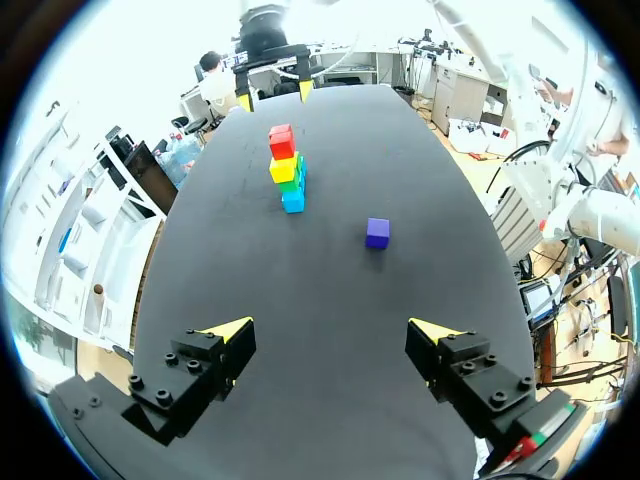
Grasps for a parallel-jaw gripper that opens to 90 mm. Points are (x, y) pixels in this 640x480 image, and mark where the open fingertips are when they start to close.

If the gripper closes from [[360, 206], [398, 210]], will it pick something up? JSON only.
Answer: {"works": false, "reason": "misses"}

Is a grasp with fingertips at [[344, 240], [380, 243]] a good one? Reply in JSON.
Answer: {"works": false, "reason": "finger_hits_object"}

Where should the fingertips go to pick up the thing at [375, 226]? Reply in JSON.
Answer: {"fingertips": [[359, 235], [394, 239]]}

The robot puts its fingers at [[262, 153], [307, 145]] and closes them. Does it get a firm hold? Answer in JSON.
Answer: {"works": true}

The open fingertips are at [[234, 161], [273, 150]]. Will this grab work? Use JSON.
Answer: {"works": false, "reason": "finger_hits_object"}

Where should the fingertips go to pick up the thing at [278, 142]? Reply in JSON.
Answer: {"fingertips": [[266, 154], [301, 147]]}

